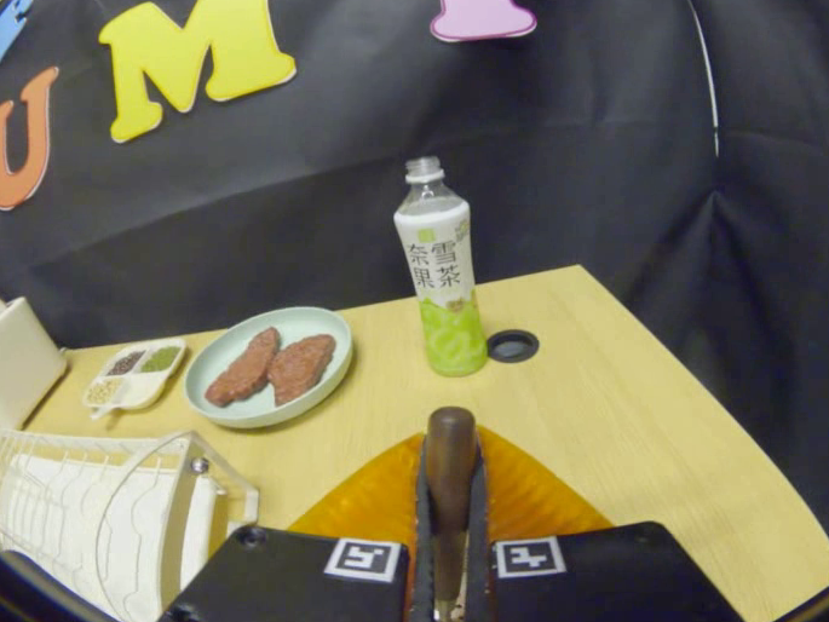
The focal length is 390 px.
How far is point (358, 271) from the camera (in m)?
0.58
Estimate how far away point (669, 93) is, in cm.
50.9
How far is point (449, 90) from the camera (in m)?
0.48
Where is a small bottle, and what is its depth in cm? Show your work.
Position in the image: (432, 219)
Edge pixels: (410, 273), (470, 259)
Apparent span = sqrt((470 - 410)^2 + (273 - 259)^2) = 62 px
Actual span ≈ 4.7 cm
Depth = focal length * actual span / apparent span = 390 * 4.7 / 62 = 29.6 cm
